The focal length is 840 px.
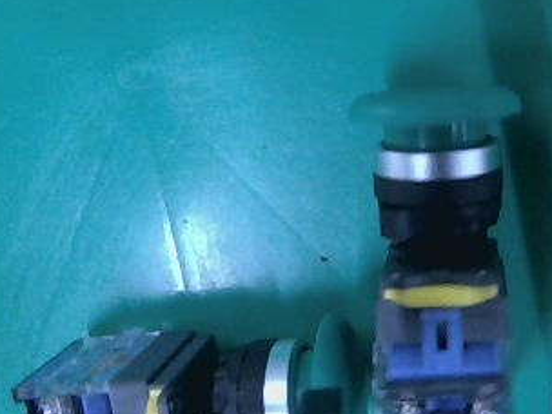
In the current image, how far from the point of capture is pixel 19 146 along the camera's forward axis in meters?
0.238

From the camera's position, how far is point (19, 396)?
21.1cm

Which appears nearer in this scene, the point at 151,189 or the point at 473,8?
the point at 473,8

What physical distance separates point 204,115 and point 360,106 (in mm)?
47

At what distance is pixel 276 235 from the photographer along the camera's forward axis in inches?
8.91

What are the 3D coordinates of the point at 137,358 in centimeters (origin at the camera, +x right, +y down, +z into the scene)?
(-3.4, 3.7, 21.9)

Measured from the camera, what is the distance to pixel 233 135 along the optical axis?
224 millimetres

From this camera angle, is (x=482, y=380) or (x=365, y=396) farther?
(x=365, y=396)

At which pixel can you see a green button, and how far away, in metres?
(436, 282), 0.180 metres

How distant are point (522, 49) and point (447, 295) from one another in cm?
6.6

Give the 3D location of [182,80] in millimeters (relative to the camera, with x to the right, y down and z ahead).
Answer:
(-24, -33, 224)

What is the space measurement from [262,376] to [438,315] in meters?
0.045

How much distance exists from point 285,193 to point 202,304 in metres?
0.039

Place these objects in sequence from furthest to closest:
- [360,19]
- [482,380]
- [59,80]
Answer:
[59,80]
[360,19]
[482,380]

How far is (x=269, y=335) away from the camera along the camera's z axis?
0.232m

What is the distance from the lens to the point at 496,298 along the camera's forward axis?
7.10 inches

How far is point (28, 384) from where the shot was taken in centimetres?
21.3

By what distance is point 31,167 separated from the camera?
23.9cm
